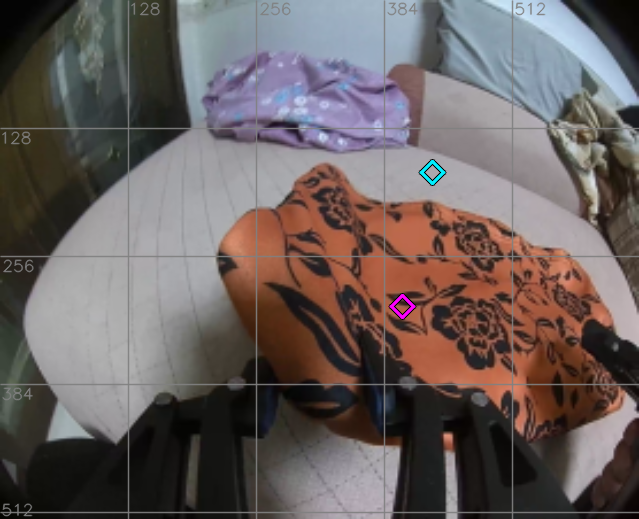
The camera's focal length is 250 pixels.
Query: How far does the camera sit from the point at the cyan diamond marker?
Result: 40.6 cm.
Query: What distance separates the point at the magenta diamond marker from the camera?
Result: 18.1 cm.
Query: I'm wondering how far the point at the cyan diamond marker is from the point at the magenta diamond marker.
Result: 35.1 cm.
